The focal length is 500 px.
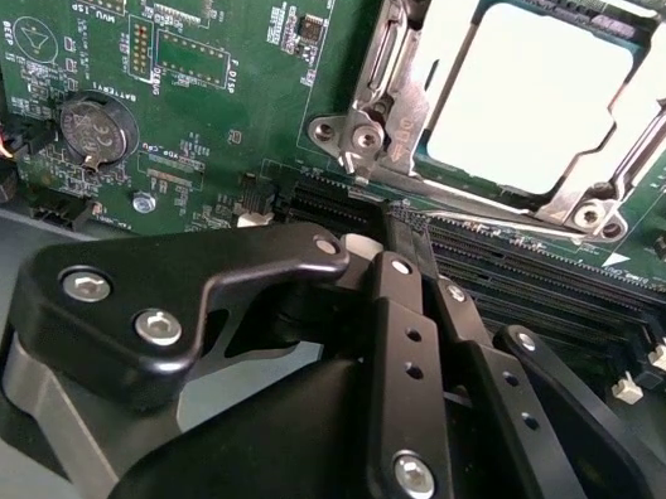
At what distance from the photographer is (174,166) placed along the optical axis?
0.16 metres

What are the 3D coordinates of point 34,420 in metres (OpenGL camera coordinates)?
(-0.044, -0.025, -0.075)

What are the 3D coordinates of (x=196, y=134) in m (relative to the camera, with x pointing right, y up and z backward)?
(-0.042, 0.035, -0.156)

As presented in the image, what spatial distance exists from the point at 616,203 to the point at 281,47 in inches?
4.10

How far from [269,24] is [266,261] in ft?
0.23

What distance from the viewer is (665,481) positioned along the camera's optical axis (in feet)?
0.27

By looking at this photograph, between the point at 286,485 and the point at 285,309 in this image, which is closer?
the point at 286,485

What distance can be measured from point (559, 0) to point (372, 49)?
0.148 feet

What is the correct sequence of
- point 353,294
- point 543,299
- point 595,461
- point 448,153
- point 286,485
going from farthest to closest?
point 543,299, point 448,153, point 353,294, point 595,461, point 286,485

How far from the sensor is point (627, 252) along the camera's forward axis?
6.16 inches

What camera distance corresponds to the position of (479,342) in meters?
0.11

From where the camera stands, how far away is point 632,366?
16.9 centimetres

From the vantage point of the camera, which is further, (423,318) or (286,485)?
(423,318)

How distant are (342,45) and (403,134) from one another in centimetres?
2.8

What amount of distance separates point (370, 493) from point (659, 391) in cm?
18.9

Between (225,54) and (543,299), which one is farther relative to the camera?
(543,299)

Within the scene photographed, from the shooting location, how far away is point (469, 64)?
0.12 meters

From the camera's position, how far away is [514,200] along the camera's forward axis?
0.485 feet

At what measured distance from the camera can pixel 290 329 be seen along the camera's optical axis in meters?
0.11

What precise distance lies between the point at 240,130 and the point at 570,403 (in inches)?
4.54

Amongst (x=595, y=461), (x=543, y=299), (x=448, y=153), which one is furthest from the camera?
(x=543, y=299)

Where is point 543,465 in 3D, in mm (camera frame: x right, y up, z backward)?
(31, -32, -72)

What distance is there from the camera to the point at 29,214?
0.18m
